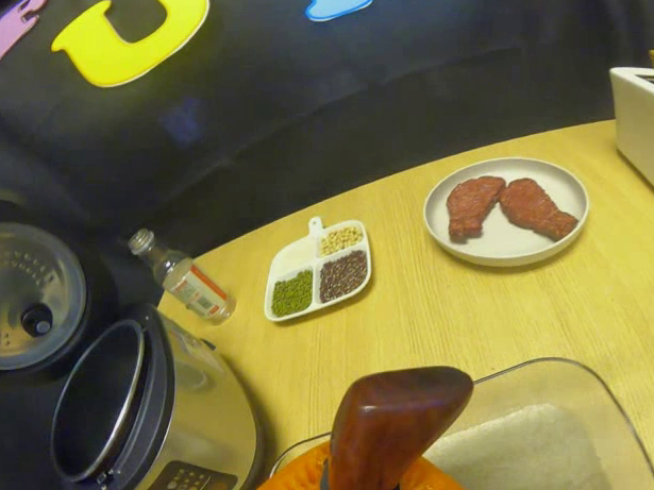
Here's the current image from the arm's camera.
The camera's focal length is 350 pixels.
[request] Roughly how far is point (157, 399) from point (535, 466) in the actual scene? Measure in cm.
[reply] 28.5
[request] Who's farther from the camera here, point (517, 273) or point (172, 288)?
[reply] point (172, 288)
[request] Order point (157, 399) and point (119, 146) by distance to the camera: which is closest?
[reply] point (157, 399)
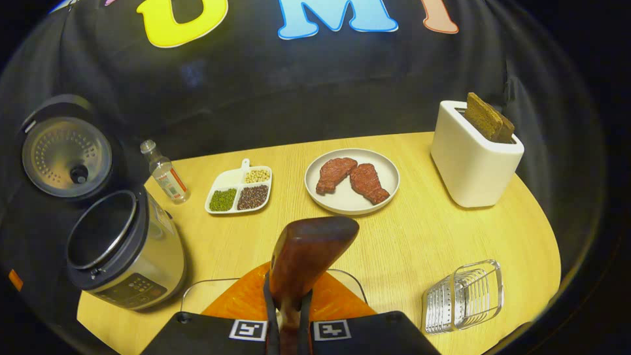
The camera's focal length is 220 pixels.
[request] Roughly how far is point (441, 221) from point (254, 286) in the actual scene? Measure in cm.
[reply] 35.7
[request] Who's farther from the camera here, point (360, 187) or point (441, 221)?
[reply] point (360, 187)
[request] Order point (254, 286) and point (378, 278) by distance to the camera: which is closest?
[reply] point (254, 286)
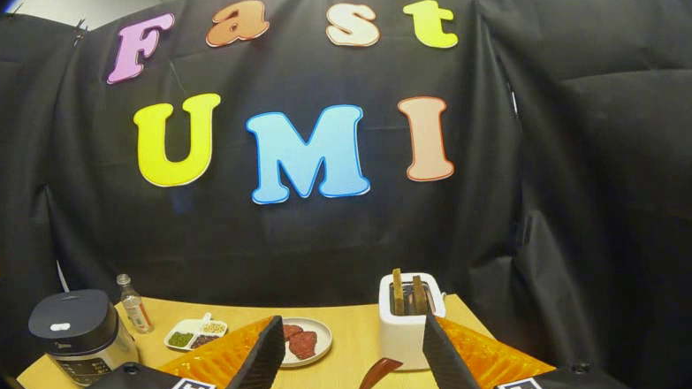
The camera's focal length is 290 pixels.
[request] Roughly how far is point (492, 133) from point (233, 234) in the actual scene? Measure in cm.
[reply] 93.3
[request] Who's farther from the camera here, point (219, 325) or point (492, 133)?
[reply] point (492, 133)
